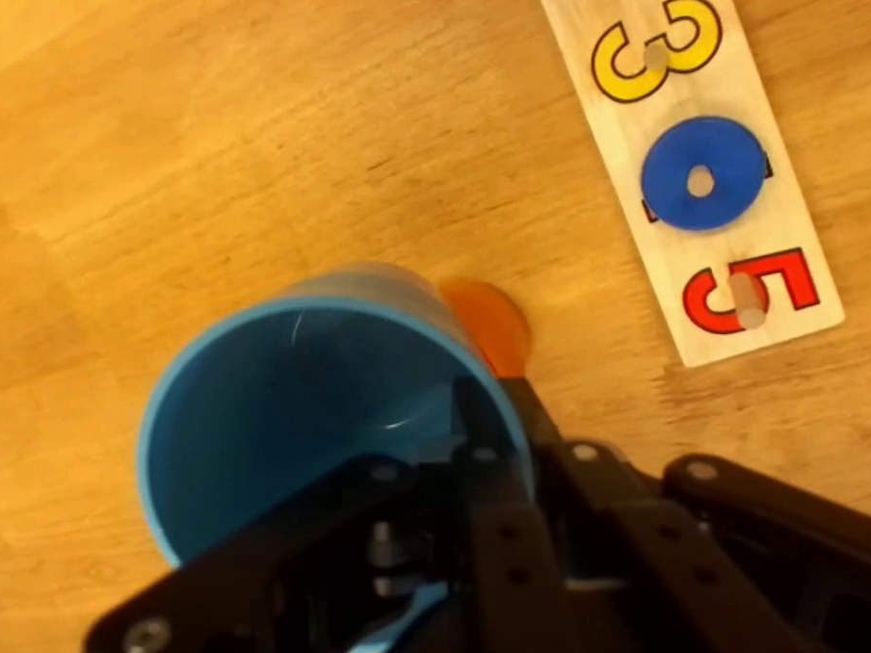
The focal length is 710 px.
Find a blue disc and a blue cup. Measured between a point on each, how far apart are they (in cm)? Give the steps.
Blue disc: pixel (708, 141), depth ≈ 23.4 cm
Blue cup: pixel (306, 386), depth ≈ 21.2 cm
Offset in the image plane ≈ 15.3 cm
Depth offset = 23.4 - 21.2 = 2.2 cm
Distance = √(offset in the image plane² + depth offset²) = √(15.3² + 2.2²) = 15.5 cm
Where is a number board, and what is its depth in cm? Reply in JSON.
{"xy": [662, 68], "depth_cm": 24.1}
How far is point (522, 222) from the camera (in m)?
0.286
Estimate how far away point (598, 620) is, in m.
0.089
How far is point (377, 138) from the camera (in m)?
0.299
